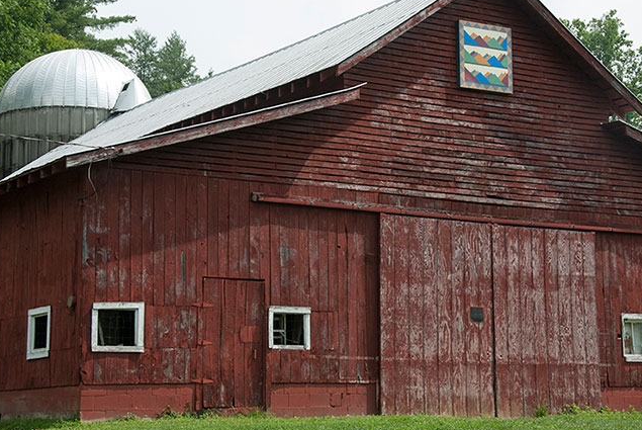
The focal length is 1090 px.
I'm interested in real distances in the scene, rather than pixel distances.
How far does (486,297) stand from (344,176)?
3.76m

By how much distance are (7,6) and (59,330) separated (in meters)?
30.6

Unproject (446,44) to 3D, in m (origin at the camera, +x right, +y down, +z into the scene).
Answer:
(2.50, -3.41, 21.69)

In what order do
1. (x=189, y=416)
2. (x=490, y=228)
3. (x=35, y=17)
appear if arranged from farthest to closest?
(x=35, y=17)
(x=490, y=228)
(x=189, y=416)

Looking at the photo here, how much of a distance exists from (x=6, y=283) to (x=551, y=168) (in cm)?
1107

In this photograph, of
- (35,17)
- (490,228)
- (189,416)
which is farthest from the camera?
(35,17)

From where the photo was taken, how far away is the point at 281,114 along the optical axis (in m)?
19.2

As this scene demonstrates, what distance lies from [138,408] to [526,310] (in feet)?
26.2

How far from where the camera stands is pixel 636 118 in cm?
5904

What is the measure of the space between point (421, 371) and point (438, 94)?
17.8 ft

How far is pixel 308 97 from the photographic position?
20.2 metres

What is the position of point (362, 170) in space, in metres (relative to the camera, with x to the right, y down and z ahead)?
(0.78, -0.83, 20.35)

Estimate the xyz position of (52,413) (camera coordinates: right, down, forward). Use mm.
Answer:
(-4512, 3324, 18341)

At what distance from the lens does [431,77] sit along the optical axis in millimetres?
21403

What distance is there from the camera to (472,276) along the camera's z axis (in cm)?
2110

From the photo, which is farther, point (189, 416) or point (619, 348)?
point (619, 348)

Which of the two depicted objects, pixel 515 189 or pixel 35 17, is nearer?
pixel 515 189

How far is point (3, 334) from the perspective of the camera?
808 inches

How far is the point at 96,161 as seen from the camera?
57.9 feet

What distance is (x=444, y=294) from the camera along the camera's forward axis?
20783 mm

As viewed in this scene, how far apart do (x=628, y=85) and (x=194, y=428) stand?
150 ft

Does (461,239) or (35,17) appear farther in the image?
(35,17)

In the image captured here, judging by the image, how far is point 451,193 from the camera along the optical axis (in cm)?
2122
